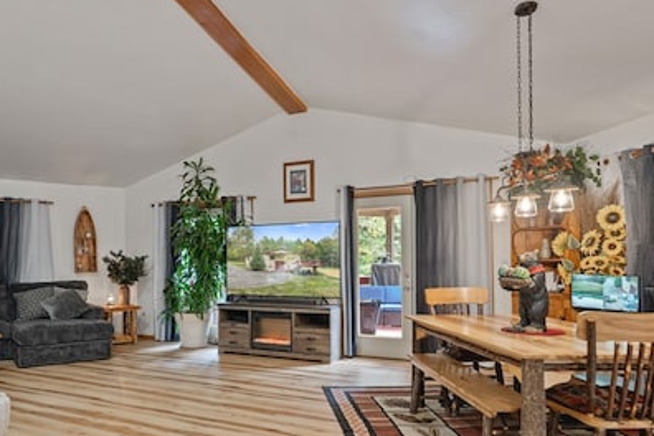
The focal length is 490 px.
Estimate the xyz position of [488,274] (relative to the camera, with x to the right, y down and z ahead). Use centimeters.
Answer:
(157, 59, 519)

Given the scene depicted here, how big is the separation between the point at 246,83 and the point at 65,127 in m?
1.94

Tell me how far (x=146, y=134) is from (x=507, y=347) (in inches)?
179

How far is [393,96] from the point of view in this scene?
4879 mm

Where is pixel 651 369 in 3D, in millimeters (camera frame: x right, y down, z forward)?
(1403, 676, 2346)

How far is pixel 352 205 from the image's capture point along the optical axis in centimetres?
580

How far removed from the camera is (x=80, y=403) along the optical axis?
3.54 meters

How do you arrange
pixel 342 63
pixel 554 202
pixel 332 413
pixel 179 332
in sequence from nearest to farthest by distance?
pixel 554 202 → pixel 332 413 → pixel 342 63 → pixel 179 332

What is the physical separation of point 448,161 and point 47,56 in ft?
12.9

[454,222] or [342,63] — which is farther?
[454,222]

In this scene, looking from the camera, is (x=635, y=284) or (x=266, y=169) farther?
(x=266, y=169)

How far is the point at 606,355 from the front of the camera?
2.38m

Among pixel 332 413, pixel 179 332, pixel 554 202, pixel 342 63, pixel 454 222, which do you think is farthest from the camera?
pixel 179 332

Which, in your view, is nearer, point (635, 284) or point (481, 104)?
point (635, 284)

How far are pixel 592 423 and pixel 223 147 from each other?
5.14m

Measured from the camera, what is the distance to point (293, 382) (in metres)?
4.47

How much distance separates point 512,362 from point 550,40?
6.39 ft

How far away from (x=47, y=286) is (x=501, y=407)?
5208mm

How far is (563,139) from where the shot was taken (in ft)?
16.7

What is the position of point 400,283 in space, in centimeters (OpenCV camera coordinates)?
(79, 74, 563)

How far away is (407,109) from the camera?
5229 mm

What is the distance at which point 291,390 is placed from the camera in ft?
13.7

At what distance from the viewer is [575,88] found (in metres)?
3.90
